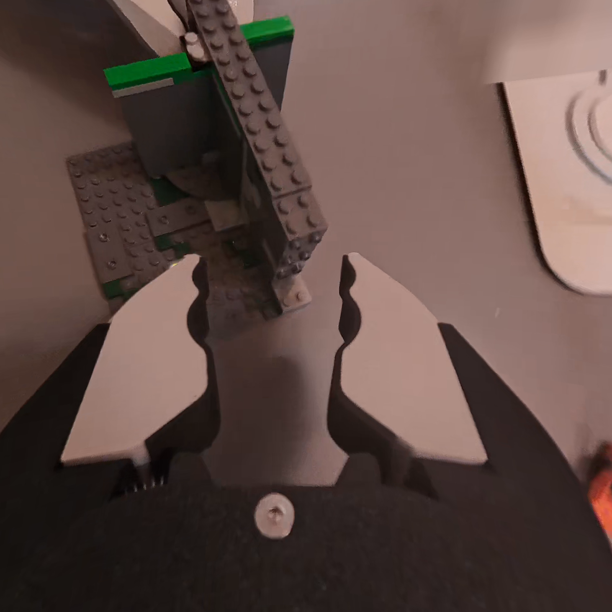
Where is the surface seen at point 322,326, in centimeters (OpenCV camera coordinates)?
(0.7, 1.0, 19.1)

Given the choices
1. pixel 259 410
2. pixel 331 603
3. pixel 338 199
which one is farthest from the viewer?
pixel 338 199

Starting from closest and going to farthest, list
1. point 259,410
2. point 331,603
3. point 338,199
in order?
point 331,603
point 259,410
point 338,199

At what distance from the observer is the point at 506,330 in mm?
215

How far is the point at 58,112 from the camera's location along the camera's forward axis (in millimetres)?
179

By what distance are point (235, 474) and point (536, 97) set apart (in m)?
0.319

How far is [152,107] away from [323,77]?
0.140 m

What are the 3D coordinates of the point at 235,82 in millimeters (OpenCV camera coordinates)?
(-28, -87, 122)

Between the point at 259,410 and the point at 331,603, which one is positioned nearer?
the point at 331,603

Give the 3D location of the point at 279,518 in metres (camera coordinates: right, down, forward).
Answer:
(-0.005, 0.032, 0.055)

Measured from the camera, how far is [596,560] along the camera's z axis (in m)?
0.056

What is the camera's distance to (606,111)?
0.821 feet

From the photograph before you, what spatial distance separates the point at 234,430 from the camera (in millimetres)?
172

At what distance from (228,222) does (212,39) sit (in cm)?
8.5

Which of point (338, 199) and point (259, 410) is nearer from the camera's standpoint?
point (259, 410)

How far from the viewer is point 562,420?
0.211 m

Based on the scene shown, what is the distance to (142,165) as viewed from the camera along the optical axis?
18.2cm

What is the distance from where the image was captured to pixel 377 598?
0.152 feet

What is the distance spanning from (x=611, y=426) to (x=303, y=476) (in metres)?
0.179

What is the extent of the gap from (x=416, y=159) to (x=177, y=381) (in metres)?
0.215

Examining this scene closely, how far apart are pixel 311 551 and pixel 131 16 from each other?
0.622 ft

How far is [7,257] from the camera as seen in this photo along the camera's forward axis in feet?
0.527
